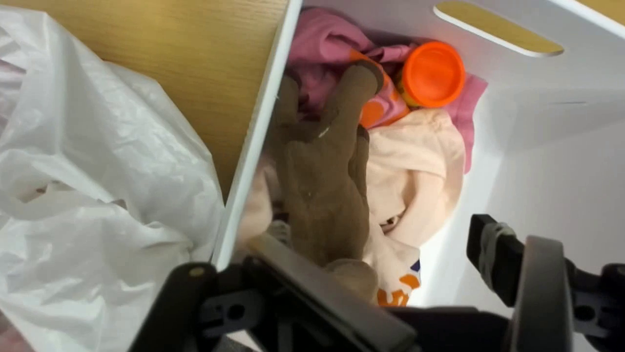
How far does the spot at (5, 151) lie from the point of view of this shot (mm)?
215 millimetres.
Given the box near (552, 161) and the spot at (339, 109), return the one closer to the camera.
The closer one is the spot at (339, 109).
Does the gap between the lens and the brown garment near (317, 193) exceed 100 millimetres?
yes
Compute the depth of the spot at (420, 33) in camera coordinates. I need it in mm.
282 millimetres, roughly.
which is deeper the spot at (580, 176) or the spot at (311, 252)
The farther one is the spot at (580, 176).
Is the spot at (80, 238) farther from the camera than the spot at (528, 135)?
no
